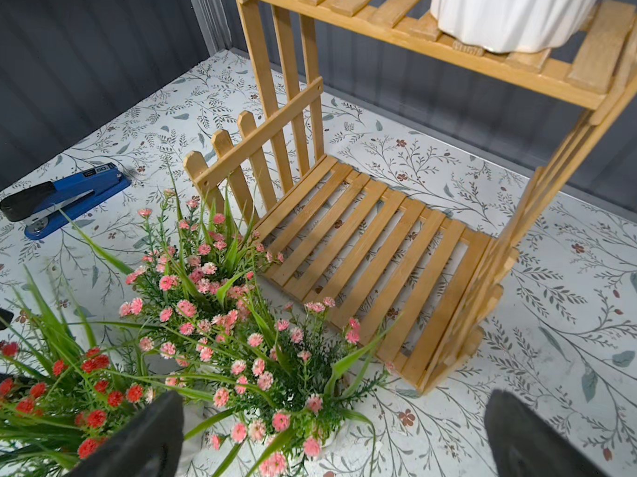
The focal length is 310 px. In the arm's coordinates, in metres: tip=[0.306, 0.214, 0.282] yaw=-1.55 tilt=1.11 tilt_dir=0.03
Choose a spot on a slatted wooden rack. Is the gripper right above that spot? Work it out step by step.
Slatted wooden rack: at (619, 56)
Spot straight below the gripper: (348, 463)
Offset right in the image ≈ 0.158 m
Offset up in the image ≈ 0.168 m
Image right, in the arm's axes = (cos(yaw), sin(yaw)) = (cos(-1.55), sin(-1.55)) = (0.021, -1.000)
Image up, in the arm's axes = (-sin(yaw), cos(yaw)) = (1.000, 0.021)
Move = offset right × image right + offset up × image up = 0.158 × (0.021, -1.000) + 0.168 × (1.000, 0.021) = (0.171, -0.154) m
Target = tip + move = (0.306, 0.214) + (0.171, -0.154) = (0.477, 0.060) m
Length of the move = √(0.171² + (-0.154)²) = 0.230 m
Lined up (within 0.02 m)? 0.230 ≥ 0.02, so no
